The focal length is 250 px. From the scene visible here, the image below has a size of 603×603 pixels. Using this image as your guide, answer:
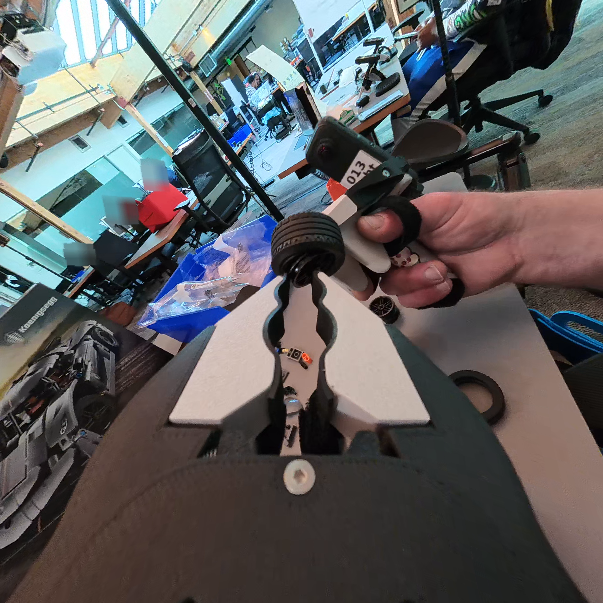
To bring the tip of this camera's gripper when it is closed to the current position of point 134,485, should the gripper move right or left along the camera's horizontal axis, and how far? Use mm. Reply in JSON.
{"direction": "left", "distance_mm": 34}

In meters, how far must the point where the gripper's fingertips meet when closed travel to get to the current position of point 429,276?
0.103

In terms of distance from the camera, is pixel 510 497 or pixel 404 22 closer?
pixel 510 497

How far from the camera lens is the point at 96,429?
0.430 m

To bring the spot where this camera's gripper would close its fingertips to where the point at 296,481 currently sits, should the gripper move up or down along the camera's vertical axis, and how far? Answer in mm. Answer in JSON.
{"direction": "down", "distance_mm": 52}

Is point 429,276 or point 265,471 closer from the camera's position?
point 265,471

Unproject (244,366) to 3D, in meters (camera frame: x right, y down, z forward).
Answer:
(-0.018, 0.020, 0.078)

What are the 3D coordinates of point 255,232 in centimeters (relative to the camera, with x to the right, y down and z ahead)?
(-8.8, -13.2, 48.3)

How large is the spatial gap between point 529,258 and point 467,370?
0.101m

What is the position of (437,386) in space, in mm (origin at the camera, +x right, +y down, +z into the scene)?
(39, 24, 72)

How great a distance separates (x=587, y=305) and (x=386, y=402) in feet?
4.036

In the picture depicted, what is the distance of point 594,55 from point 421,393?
2.820 metres

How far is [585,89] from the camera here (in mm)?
1442

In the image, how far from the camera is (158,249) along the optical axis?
7.323ft

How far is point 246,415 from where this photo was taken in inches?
2.60

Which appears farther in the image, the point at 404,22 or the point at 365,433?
the point at 404,22

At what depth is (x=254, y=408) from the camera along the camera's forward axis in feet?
0.221

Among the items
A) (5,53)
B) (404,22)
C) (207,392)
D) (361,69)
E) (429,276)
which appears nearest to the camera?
(207,392)

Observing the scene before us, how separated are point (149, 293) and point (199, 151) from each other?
2.878 m

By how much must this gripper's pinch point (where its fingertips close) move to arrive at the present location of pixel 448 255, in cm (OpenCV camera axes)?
(12.0, -2.2, 5.5)

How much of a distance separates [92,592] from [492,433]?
0.080 m

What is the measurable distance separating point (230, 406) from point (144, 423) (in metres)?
0.021

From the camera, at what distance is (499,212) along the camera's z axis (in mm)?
186

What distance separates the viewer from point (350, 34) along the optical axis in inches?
163.91

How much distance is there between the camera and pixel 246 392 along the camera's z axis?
0.070m

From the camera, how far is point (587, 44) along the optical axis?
1678 mm

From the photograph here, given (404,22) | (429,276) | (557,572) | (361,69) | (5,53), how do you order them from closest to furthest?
(557,572) → (429,276) → (361,69) → (404,22) → (5,53)
